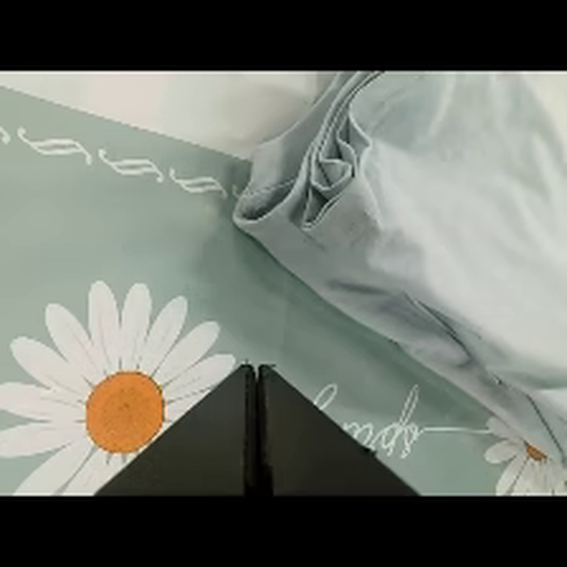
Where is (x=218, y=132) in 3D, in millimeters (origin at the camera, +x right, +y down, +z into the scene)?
(-22, -81, 305)

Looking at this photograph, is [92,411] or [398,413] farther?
[398,413]

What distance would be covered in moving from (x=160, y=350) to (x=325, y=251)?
10.9 centimetres

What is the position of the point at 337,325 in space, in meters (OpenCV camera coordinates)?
(0.042, 0.018, 0.344)

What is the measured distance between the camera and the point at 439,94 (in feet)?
1.246

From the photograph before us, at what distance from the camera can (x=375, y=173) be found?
348 millimetres

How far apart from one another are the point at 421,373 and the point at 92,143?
235 millimetres

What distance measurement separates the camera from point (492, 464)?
41.2 cm

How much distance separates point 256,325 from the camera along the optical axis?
1.038 feet

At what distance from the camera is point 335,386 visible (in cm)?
34.3

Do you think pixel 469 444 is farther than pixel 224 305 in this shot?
Yes

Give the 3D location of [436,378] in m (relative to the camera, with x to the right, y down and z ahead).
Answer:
(0.109, 0.054, 0.384)

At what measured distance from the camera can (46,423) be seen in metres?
0.262

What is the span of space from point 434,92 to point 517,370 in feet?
0.602

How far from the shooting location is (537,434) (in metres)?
0.426

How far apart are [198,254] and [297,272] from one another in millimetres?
59

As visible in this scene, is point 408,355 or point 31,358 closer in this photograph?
point 31,358

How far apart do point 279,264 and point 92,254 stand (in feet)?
0.328

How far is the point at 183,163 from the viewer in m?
0.295

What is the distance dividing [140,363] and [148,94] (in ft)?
0.413

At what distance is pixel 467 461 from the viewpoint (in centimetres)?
39.9
